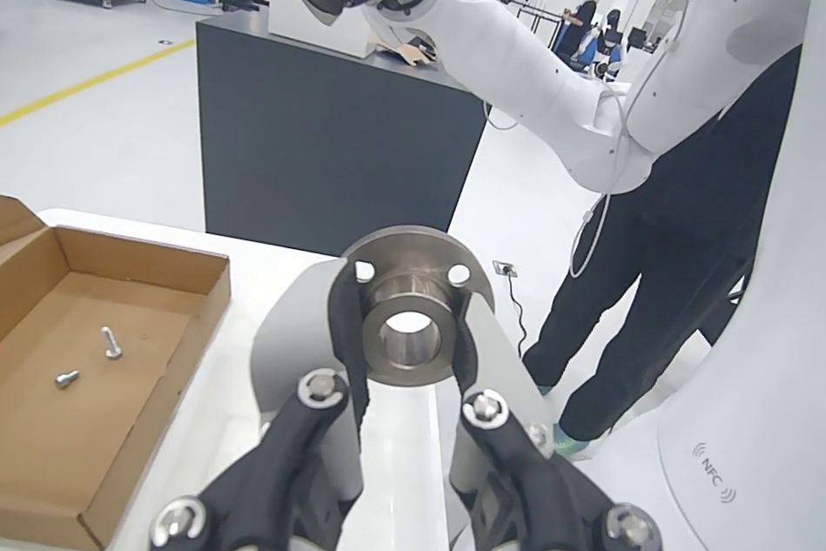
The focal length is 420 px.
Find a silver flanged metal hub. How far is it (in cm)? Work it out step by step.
Position in the image: (407, 349)
Opposite edges: (409, 226), (439, 380)
Span in pixels = √((439 − 409)² + (380 − 226)²) = 157 px
Physical span ≈ 5.1 cm
Distance from the camera = focal length × physical span ÷ span in pixels = 420 × 5.1 ÷ 157 = 13.6 cm
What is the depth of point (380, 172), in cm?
118.4
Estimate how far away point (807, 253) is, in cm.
19.9
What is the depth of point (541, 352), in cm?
141.3
